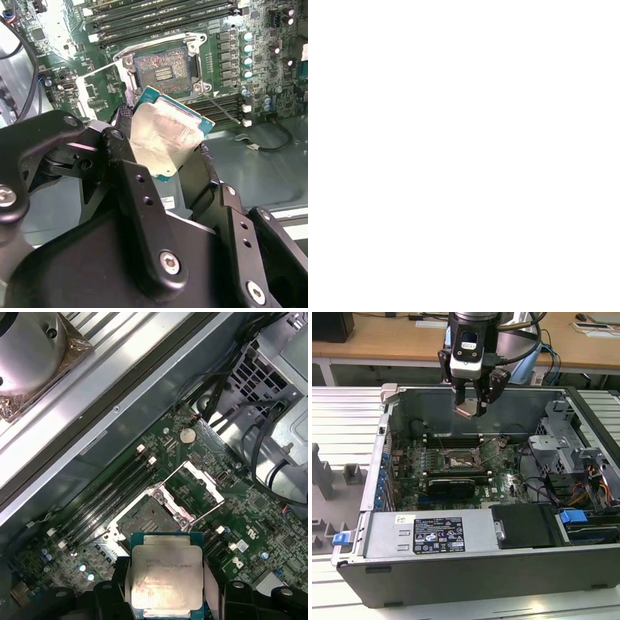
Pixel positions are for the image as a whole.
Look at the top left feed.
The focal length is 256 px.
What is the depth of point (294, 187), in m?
0.237
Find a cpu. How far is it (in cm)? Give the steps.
Pixel: (167, 135)
Edges: (131, 119), (190, 153)
Size in the image = √((190 − 131)² + (153 − 119)²) = 68 px
Actual size ≈ 3.8 cm
Depth = focal length × actual size ÷ size in the image = 256 × 3.8 ÷ 68 = 14.3 cm
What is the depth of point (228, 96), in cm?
30.3
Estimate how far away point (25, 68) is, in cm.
30.3
